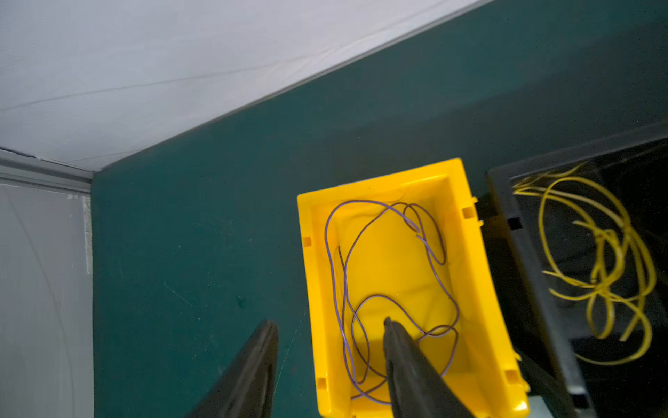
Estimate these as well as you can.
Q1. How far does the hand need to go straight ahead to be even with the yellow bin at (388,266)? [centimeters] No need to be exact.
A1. 11 cm more.

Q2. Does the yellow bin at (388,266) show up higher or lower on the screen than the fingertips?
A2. In the photo, the yellow bin at (388,266) appears higher than the fingertips.

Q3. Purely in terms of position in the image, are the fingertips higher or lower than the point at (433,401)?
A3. The fingertips are higher in the image.

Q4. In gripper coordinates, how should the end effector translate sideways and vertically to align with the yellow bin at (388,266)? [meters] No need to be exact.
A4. It's 0.06 m to the right and 0.06 m down in the gripper's frame.

